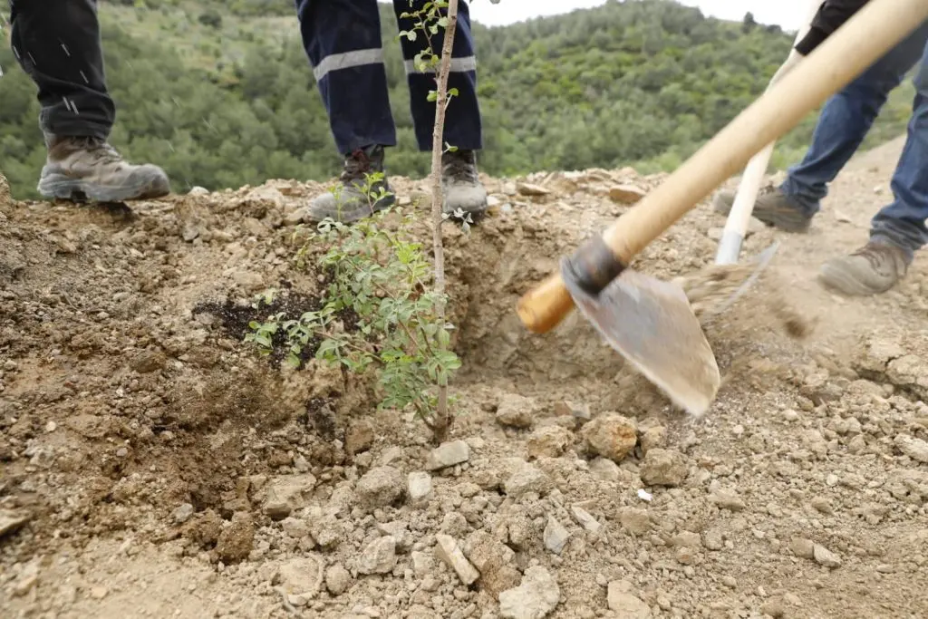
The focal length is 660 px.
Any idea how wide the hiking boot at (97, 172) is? 0.12 metres.
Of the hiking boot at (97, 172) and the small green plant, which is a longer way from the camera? The hiking boot.
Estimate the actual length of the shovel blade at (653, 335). 0.26 metres.
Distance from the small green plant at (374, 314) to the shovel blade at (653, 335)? 0.50 metres.
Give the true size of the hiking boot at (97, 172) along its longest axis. 0.26 metres.
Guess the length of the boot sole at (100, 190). 0.27 metres.
